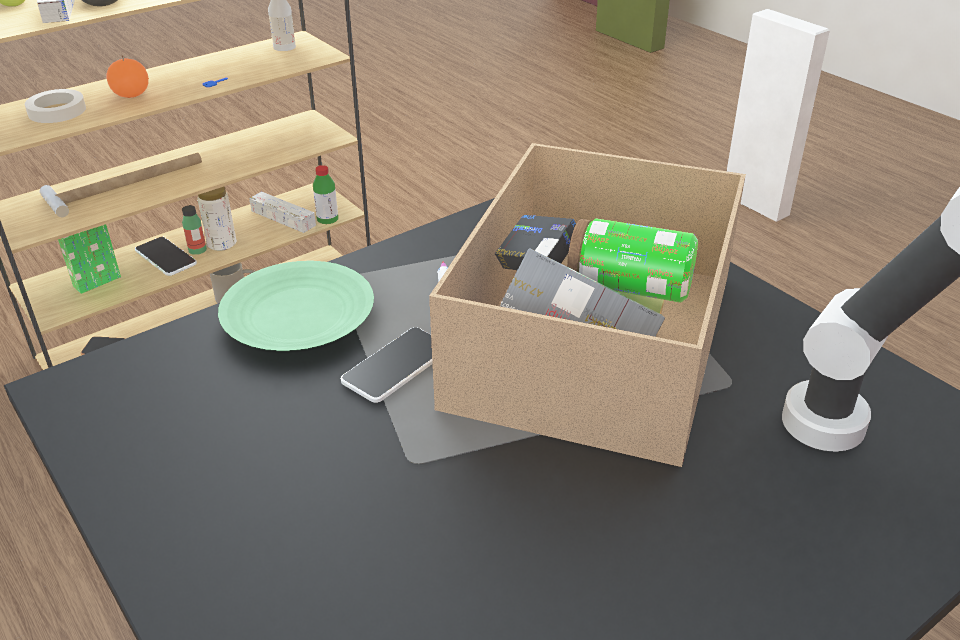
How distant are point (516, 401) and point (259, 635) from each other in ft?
1.25

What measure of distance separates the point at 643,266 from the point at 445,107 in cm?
240.2

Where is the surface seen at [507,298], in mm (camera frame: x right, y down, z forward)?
(32, -25, 1091)

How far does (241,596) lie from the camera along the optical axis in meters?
0.93

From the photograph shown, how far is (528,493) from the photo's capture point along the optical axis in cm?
103.7

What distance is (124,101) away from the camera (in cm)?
193.0

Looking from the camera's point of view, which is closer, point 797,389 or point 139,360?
point 797,389

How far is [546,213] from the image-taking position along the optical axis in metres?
1.40

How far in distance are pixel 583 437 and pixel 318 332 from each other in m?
0.40

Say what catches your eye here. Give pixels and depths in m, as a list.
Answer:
- plate [295, 305]: 1.316 m
- jar [634, 258]: 1.092 m

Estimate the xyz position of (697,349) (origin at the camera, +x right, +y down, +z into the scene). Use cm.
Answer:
(22.3, 3.0, 96.6)

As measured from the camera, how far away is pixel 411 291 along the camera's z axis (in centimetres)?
134.8

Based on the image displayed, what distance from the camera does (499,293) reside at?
1.31 m

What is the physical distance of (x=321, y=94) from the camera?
136.53 inches

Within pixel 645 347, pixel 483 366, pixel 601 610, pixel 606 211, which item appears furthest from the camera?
pixel 606 211

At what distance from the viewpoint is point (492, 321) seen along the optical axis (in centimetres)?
103.5

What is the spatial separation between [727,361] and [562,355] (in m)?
0.30

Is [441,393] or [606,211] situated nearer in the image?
[441,393]
